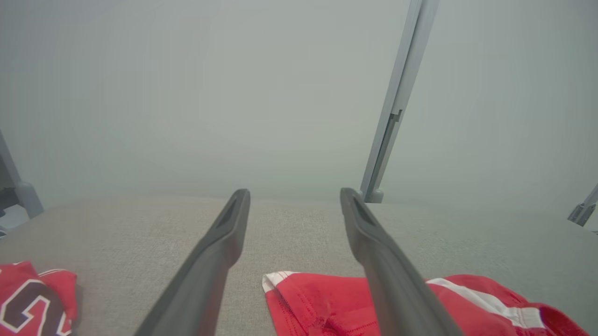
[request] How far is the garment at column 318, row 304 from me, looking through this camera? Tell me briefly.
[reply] The range from the camera to the garment at column 318, row 304 is 8.6 inches.
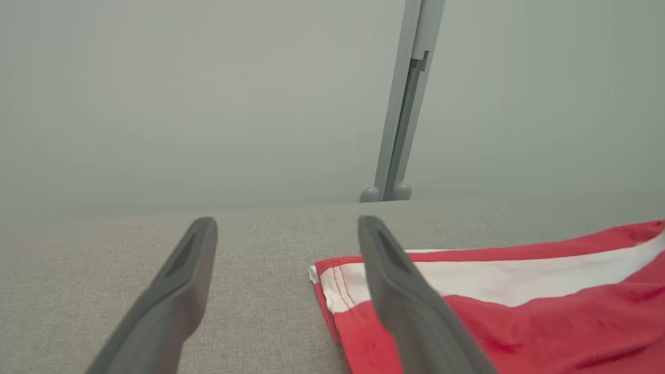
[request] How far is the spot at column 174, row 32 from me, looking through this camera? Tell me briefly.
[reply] The range from the camera to the spot at column 174, row 32 is 20.1 inches.
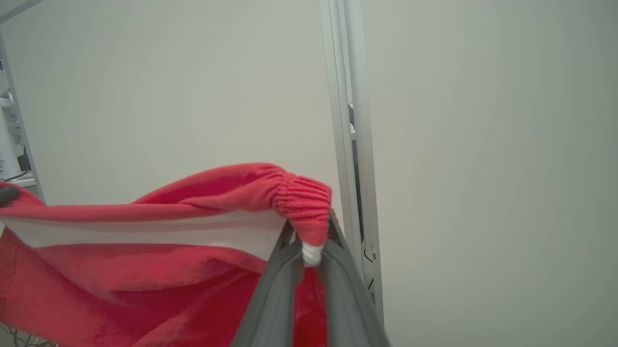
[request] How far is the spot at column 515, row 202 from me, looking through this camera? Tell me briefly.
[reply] The range from the camera to the spot at column 515, row 202 is 17.3 inches.
